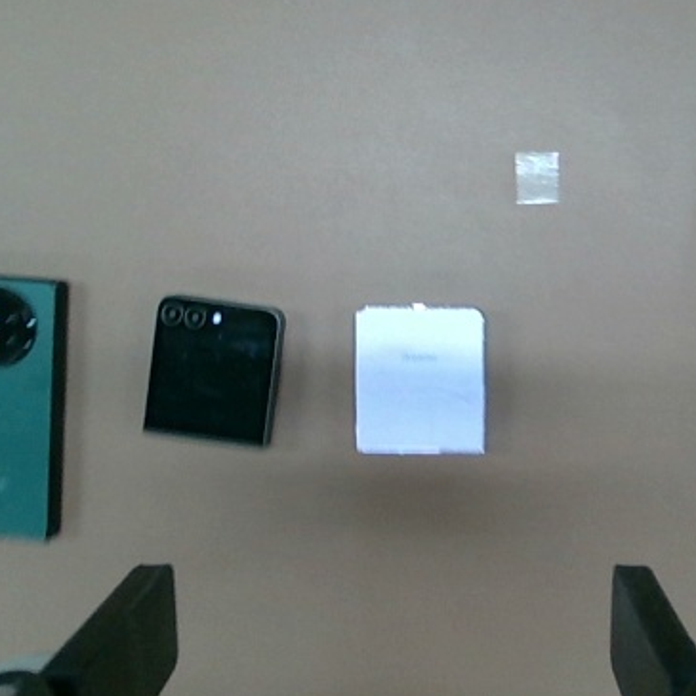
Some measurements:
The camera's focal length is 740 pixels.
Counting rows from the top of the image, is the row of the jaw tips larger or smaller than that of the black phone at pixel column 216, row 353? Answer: larger
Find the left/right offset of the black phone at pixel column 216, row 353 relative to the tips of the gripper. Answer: left: 12.0 cm
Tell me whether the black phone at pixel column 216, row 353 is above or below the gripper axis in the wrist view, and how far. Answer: up: 1.0 cm
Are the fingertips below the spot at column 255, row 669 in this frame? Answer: no
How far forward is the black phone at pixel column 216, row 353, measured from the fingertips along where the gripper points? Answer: about 26.3 cm
